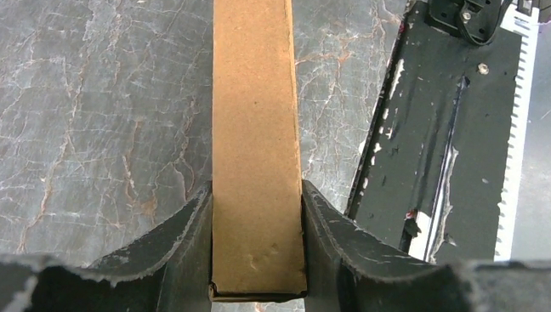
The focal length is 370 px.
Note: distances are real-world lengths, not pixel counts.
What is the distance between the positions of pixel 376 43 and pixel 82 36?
10.10 inches

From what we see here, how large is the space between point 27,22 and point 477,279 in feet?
1.171

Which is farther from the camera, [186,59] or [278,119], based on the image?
[186,59]

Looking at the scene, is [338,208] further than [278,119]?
Yes

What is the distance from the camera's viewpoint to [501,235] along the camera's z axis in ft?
0.975

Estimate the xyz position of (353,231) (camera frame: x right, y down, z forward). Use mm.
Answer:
(20, 19, 95)

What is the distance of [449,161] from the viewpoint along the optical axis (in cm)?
31.2

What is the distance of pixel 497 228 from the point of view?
299 millimetres

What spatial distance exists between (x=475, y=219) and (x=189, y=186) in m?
0.226

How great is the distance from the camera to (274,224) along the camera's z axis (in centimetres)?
12.7

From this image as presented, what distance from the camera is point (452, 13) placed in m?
0.357

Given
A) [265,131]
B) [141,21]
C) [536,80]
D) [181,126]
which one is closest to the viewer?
[265,131]

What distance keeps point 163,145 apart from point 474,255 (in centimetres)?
25.1

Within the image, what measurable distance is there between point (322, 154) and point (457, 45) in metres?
0.183

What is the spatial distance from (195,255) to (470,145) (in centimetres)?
29.5

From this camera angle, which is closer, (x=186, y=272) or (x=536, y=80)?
(x=186, y=272)

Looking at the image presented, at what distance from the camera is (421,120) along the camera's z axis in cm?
32.2

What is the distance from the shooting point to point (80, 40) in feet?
0.953

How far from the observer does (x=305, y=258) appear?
121mm

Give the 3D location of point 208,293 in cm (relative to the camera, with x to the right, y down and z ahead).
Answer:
(-2.1, 4.2, 11.4)

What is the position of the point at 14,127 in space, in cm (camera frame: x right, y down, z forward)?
(-19.2, -2.0, 26.0)

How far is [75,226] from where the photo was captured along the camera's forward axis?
0.812ft

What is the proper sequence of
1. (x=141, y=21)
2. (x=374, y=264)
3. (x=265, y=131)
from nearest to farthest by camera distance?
(x=374, y=264), (x=265, y=131), (x=141, y=21)
